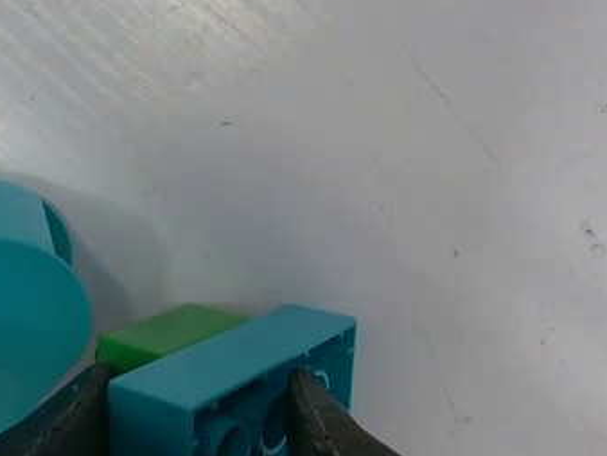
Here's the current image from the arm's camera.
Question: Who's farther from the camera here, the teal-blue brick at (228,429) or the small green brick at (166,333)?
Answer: The small green brick.

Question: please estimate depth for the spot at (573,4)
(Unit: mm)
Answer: 171 millimeters.

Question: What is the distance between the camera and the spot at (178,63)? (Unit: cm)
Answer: 16.1 centimeters.

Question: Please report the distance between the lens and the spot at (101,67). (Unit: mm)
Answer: 159 millimeters.

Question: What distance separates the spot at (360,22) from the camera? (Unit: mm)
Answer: 165 millimeters.

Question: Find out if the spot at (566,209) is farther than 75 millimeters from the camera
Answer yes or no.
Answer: Yes.

